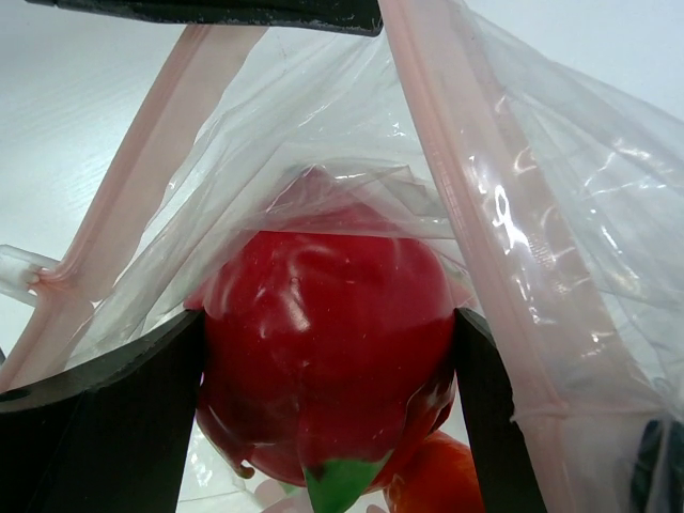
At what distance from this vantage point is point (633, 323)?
12.42 inches

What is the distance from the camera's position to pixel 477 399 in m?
0.107

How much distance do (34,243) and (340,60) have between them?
0.255 m

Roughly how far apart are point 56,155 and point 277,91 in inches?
6.48

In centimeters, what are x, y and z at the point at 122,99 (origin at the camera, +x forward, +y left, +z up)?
(30.3, 16.0, 11.7)

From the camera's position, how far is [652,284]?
32.2 centimetres

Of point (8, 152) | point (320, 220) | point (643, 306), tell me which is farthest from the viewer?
point (643, 306)

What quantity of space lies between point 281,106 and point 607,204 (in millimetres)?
268

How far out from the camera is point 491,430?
3.92 inches

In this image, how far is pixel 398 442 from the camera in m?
0.117

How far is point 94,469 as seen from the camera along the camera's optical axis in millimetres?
76

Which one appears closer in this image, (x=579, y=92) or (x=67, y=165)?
(x=67, y=165)

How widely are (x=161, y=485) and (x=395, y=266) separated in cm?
8.2

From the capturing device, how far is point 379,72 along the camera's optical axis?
0.324 m

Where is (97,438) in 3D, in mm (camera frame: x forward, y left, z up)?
(76, 45, -33)

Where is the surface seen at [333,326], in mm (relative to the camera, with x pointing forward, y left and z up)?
(105, 2, -17)

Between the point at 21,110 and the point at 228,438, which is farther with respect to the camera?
the point at 21,110

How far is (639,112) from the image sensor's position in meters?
0.343

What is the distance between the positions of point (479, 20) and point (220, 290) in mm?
332

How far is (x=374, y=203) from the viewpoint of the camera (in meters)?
0.123

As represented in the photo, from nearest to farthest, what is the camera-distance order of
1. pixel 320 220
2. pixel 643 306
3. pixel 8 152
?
pixel 320 220, pixel 8 152, pixel 643 306

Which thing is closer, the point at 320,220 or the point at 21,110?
the point at 320,220

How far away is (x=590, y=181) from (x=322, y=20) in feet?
0.999
